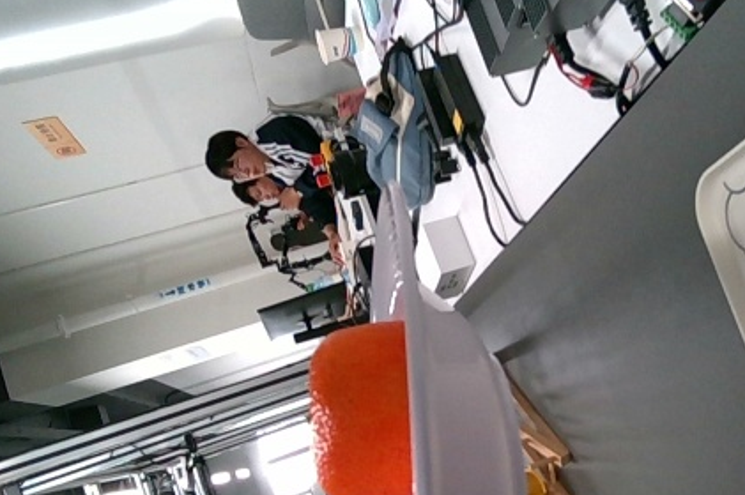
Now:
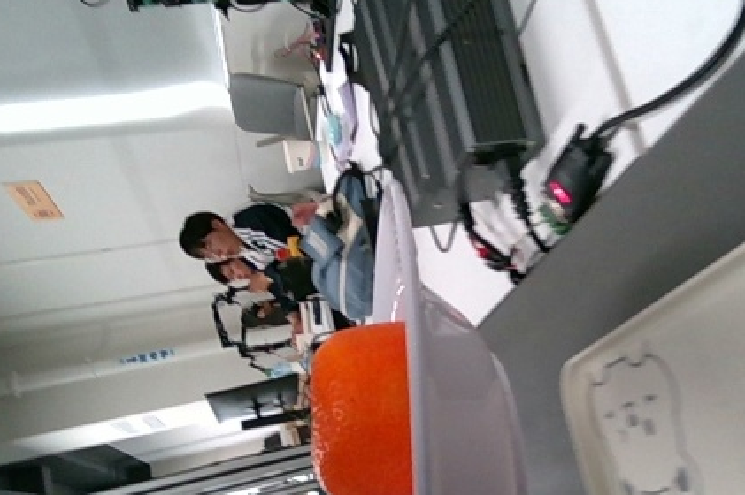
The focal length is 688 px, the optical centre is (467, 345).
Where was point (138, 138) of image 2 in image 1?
[149, 60]
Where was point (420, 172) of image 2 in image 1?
[512, 3]
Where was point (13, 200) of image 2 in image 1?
[34, 139]
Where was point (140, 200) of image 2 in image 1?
[159, 127]
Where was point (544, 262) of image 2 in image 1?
[659, 81]
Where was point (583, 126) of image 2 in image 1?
out of view
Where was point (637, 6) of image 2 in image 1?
out of view
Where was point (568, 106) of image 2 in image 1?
out of view
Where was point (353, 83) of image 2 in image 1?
out of view
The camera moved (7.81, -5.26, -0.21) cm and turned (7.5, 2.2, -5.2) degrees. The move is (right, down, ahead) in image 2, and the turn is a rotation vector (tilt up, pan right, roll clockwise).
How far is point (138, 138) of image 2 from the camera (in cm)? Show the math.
Same point in image 1: (149, 60)
Lens distortion: small
Corrected for the turn = (149, 60) rotated by (-7.5, -2.2, 5.2) degrees = (155, 129)
Disparity in x = 155 - 138 = 17 px
Pixels from centre = 155 - 467 = -312 px
Depth = (focal length * move right - pixels from centre * move ahead) / disparity = (688 * 7.81 - (-312) * (-0.21)) / 17 = (5373.28 - 65.52) / 17 = 5307.76 / 17 = 312.2 cm
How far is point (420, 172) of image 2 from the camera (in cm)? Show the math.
Same point in image 1: (512, 3)
Lens distortion: small
Corrected for the turn = (512, 3) rotated by (-7.5, -2.2, 5.2) degrees = (509, 114)
Disparity in x = 509 - 420 = 89 px
Pixels from centre = 509 - 467 = 42 px
Depth = (focal length * move right - pixels from centre * move ahead) / disparity = (688 * 7.81 - 42 * (-0.21)) / 89 = (5373.28 - (-8.82)) / 89 = 5382.1 / 89 = 60.5 cm
